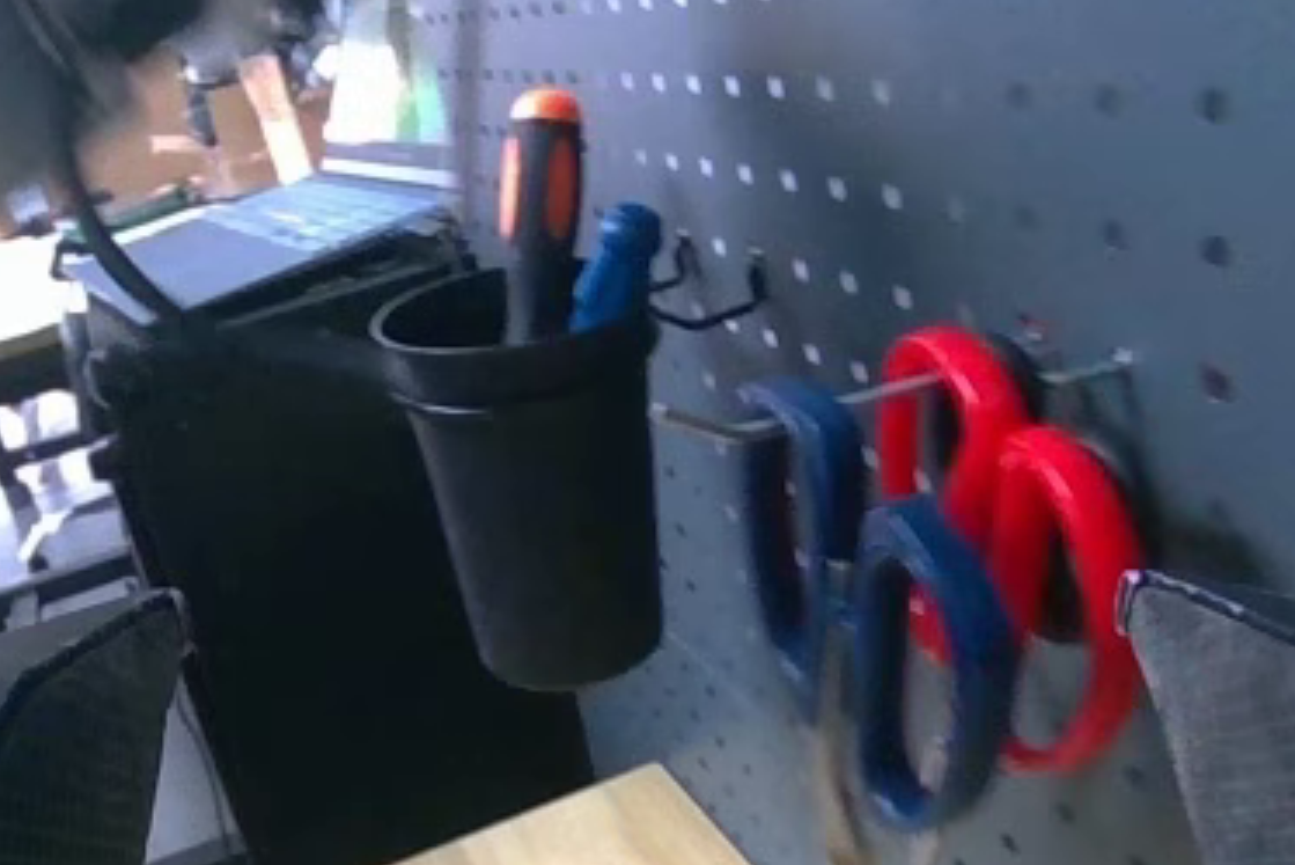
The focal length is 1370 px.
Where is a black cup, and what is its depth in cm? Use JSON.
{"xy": [529, 429], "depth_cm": 35.7}
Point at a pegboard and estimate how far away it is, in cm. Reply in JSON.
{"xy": [1178, 26], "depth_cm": 21.6}
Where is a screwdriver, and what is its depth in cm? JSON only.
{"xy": [543, 147], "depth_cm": 37.2}
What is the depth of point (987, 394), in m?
0.261
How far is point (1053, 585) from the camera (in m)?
0.267
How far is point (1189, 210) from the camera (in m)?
0.224
